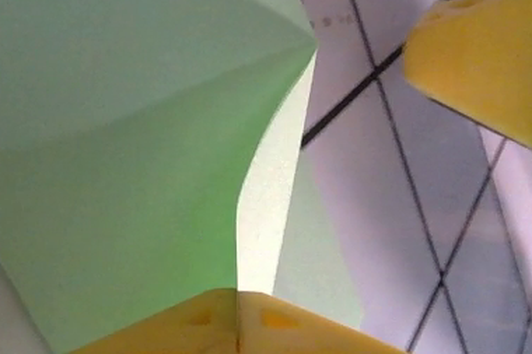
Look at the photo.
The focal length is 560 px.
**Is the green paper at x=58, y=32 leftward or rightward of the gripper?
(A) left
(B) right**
(A)

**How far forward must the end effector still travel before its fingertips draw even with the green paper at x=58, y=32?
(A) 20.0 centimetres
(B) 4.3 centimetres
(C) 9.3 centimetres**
(B)

